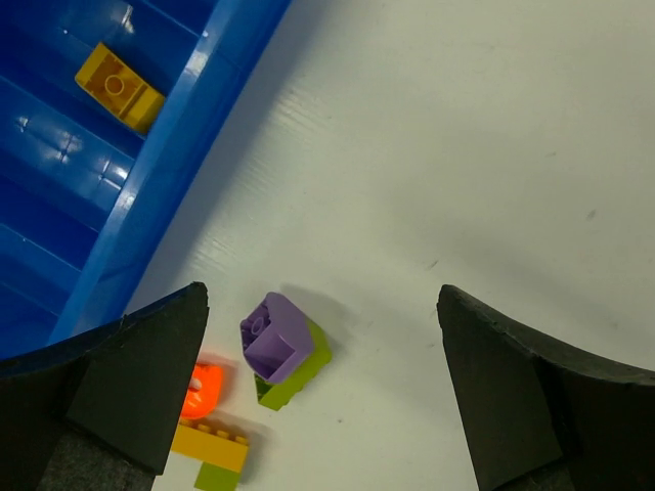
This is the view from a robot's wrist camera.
| closer to viewer the surface at x=522, y=469 vs the surface at x=298, y=20 | The surface at x=522, y=469. |
| the surface at x=168, y=438 camera range | 0.117 m. |
| depth to the surface at x=313, y=435 | 0.337 m. |
| d(the surface at x=313, y=435, the surface at x=298, y=20) | 0.323 m. |
| the surface at x=64, y=393 distance from lens | 0.073 m. |
| the surface at x=64, y=393 / the surface at x=422, y=247 distance | 0.259 m. |
